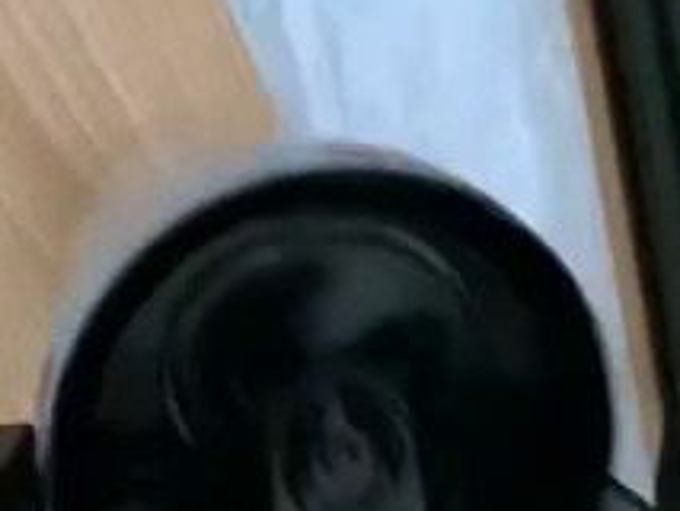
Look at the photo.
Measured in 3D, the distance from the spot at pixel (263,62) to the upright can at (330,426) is 20.4 cm.
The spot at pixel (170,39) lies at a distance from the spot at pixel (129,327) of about 15.8 cm.
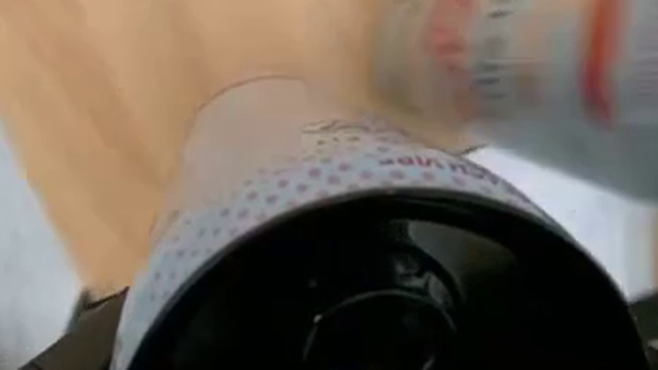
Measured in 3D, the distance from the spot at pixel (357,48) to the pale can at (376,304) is 17.6 cm.
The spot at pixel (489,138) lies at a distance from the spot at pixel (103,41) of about 13.8 cm.
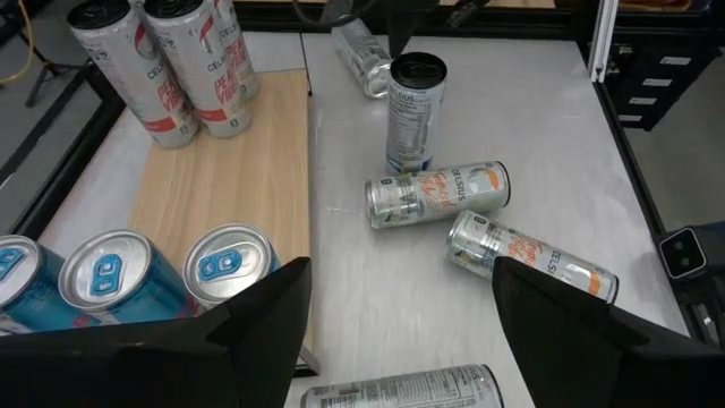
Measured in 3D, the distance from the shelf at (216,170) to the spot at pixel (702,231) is 51.6 cm.
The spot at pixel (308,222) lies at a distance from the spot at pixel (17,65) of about 254.8 cm.
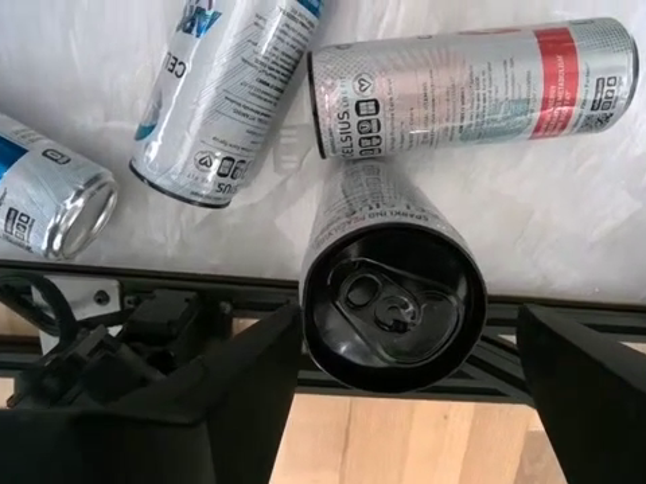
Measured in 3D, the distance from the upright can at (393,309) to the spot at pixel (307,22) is 15.0 cm.
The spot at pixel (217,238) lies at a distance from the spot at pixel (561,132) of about 20.7 cm.
